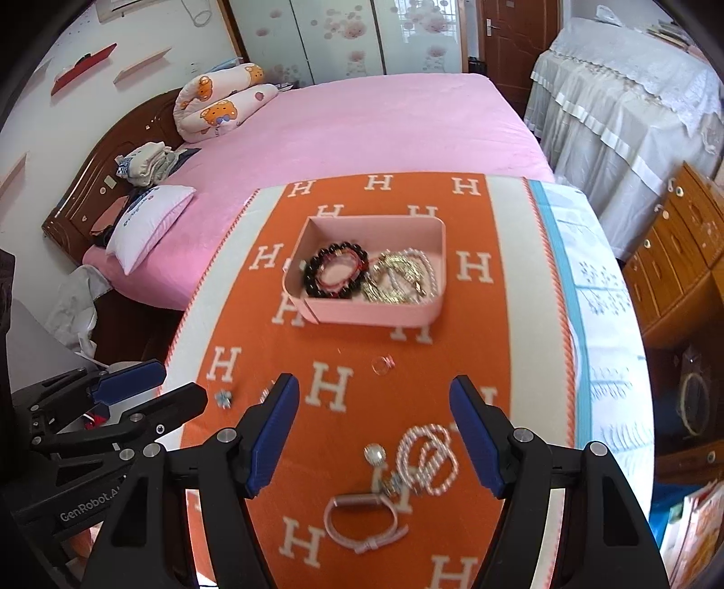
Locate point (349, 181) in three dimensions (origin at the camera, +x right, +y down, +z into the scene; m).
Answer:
(-0.053, -0.280, 0.555)

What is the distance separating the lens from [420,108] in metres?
1.11

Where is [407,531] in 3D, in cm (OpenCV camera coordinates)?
(3.7, 23.9, 22.9)

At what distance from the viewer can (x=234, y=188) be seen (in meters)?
0.95

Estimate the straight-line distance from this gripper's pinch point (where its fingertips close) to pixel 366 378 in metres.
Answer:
0.21

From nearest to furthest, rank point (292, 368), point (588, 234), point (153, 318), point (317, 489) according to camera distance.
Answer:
point (317, 489), point (292, 368), point (588, 234), point (153, 318)

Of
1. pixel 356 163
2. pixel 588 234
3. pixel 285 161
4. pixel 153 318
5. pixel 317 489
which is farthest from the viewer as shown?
pixel 153 318

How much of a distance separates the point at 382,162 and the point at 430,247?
0.59 metres

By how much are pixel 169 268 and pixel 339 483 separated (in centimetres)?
98.0

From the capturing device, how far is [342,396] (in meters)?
0.32

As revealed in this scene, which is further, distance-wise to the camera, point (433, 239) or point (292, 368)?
point (433, 239)

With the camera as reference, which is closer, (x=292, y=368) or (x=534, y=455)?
(x=534, y=455)

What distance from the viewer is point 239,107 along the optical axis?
59.71 inches

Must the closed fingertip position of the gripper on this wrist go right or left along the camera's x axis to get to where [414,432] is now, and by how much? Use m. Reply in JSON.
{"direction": "right", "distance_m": 0.045}

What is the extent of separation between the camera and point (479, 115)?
100.0cm

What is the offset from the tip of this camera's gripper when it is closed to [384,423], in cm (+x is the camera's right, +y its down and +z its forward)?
(1.1, 9.2, 17.1)

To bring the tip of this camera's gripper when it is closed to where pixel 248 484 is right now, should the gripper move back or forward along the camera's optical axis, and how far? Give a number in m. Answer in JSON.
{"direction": "back", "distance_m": 0.064}

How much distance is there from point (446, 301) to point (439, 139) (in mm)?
837

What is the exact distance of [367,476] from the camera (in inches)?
10.63

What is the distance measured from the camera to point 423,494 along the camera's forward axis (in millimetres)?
250

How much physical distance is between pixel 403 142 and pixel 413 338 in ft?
2.87

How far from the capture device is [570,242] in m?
0.39

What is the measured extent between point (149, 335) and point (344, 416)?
1527mm

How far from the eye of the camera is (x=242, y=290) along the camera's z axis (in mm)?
441

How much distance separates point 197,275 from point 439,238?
0.79m

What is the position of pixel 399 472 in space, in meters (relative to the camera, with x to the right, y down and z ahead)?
(0.028, 0.177, 0.267)

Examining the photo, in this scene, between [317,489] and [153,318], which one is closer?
[317,489]
